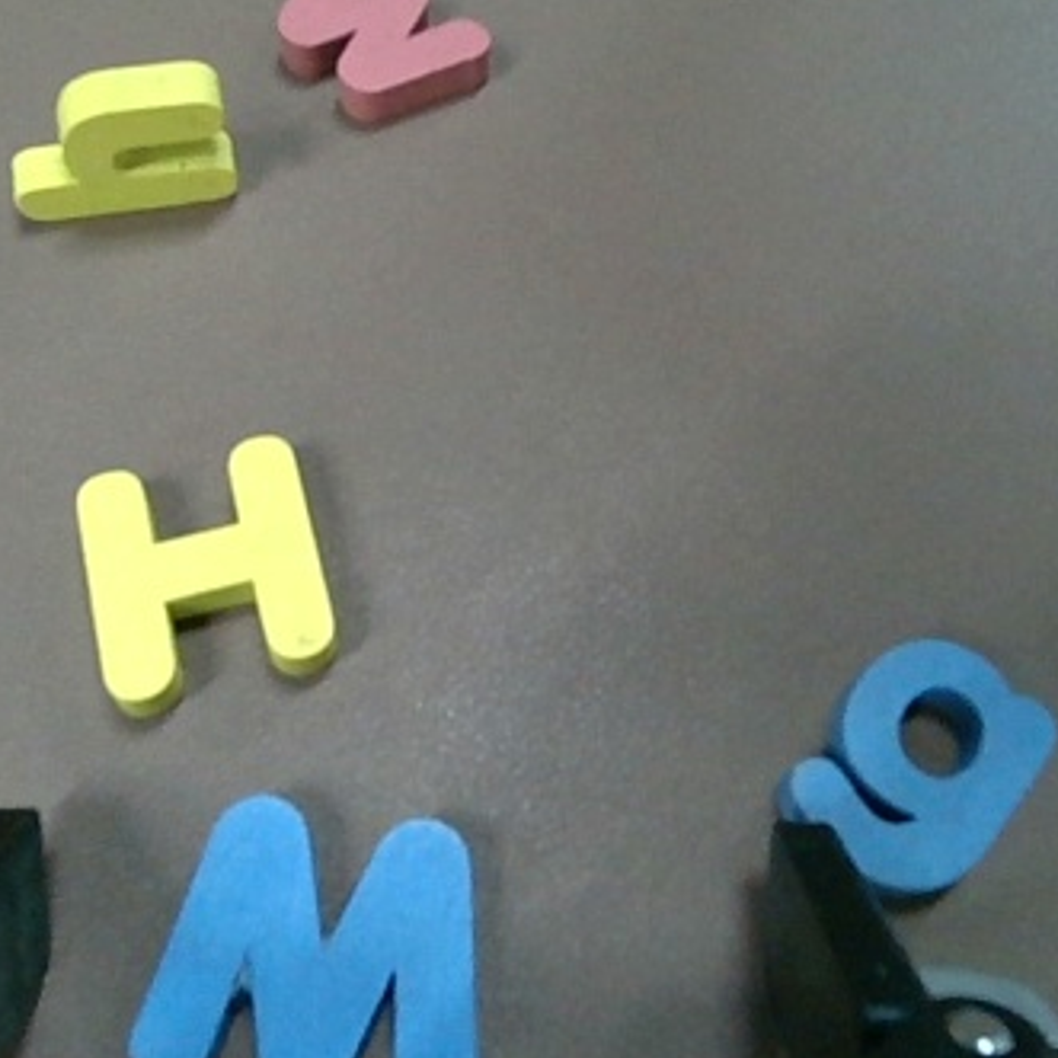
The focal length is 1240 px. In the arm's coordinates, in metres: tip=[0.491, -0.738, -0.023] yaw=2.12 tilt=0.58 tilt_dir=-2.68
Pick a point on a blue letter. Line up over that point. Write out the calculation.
Blue letter: at (250, 934)
Where the gripper would land: (405, 881)
Error right in the image ≈ -0.017 m
Error up in the image ≈ -0.008 m
Image right, in the arm's axes = (cos(yaw), sin(yaw)) = (cos(2.12), sin(2.12)) = (-0.522, 0.853)
Image up, in the arm's axes = (-sin(yaw), cos(yaw)) = (-0.853, -0.522)
Move = error right · image right + error up · image up = -0.017 · (-0.522, 0.853) + (-0.008) · (-0.853, -0.522) = (0.016, -0.010) m
Target = tip + move = (0.491, -0.738) + (0.016, -0.010) = (0.507, -0.748) m
Distance to move = √(0.016² + (-0.010)²) = 0.019 m
Lined up before the move (within 0.02 m)? 0.019 < 0.02, so yes
